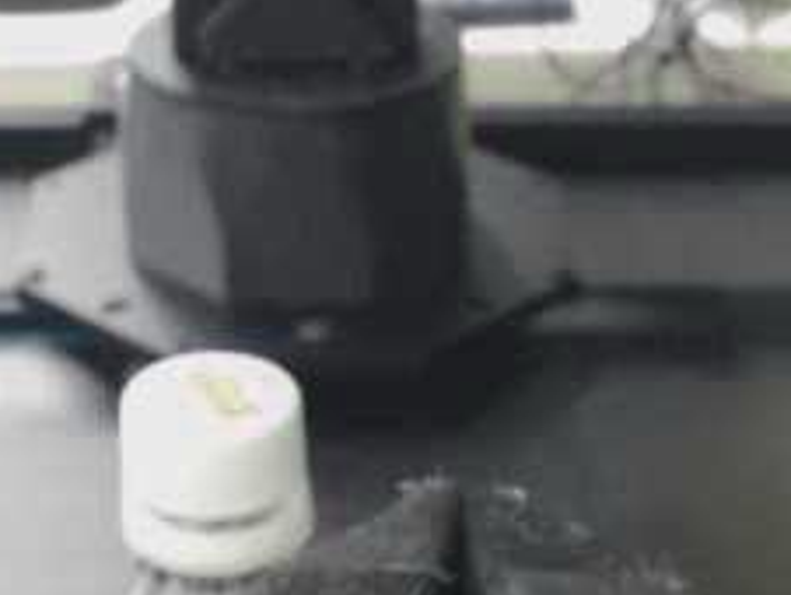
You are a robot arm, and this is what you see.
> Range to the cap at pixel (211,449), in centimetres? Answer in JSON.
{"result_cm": 37.4}
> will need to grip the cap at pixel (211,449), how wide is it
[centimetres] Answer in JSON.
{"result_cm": 3.1}
